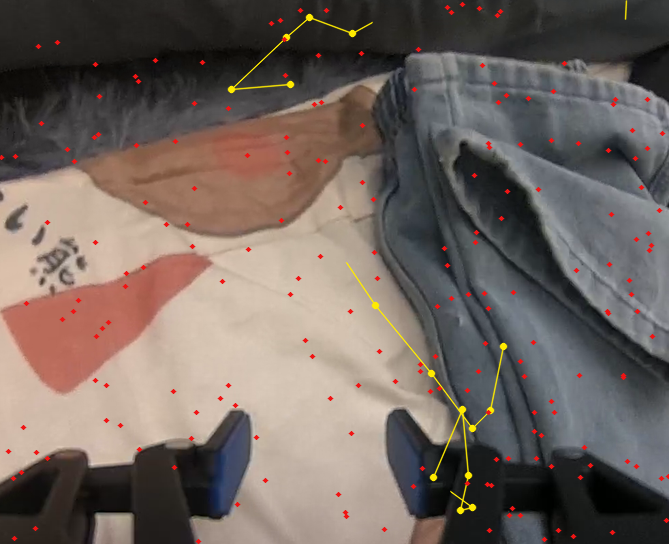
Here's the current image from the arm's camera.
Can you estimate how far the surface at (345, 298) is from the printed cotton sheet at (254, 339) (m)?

~0.044 metres

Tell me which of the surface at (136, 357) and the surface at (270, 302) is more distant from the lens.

the surface at (270, 302)

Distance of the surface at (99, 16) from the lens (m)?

~0.185 metres

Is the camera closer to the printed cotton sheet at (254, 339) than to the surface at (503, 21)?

yes

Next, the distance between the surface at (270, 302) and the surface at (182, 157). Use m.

~0.080 metres

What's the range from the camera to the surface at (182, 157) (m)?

~0.218 metres

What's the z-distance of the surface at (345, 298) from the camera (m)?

~0.209 metres

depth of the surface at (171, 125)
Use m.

~0.231 metres

